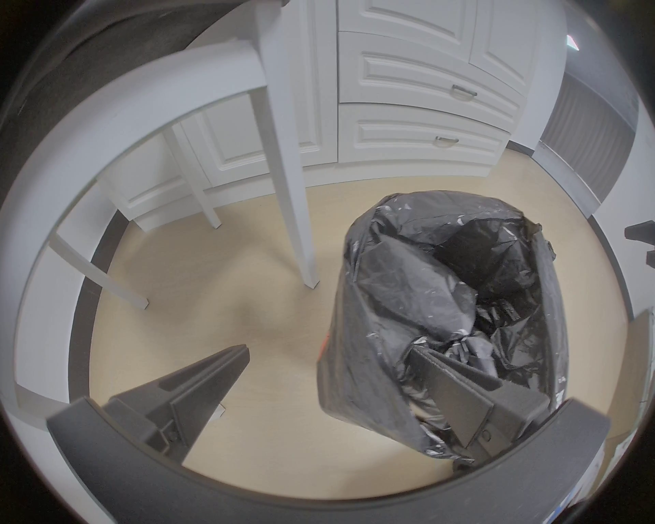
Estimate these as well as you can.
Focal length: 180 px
Depth of pixel (244, 128) from the viewer?
35.7 centimeters from the camera.
I'd like the distance from the camera to pixel (400, 233).
15.4 centimeters from the camera.
Depth of pixel (231, 243) from the viewer?
The depth is 45.9 centimeters.
Distance of pixel (391, 385) relative to pixel (400, 233)?
About 12.3 centimeters apart.
How far away from the viewer does pixel (200, 171) sit?
About 41.3 centimeters.
Which has the larger distance to the camera, pixel (219, 287) or pixel (391, 385)?
Pixel (219, 287) is more distant.
distance camera pixel (248, 155)
42.5 centimeters, roughly.
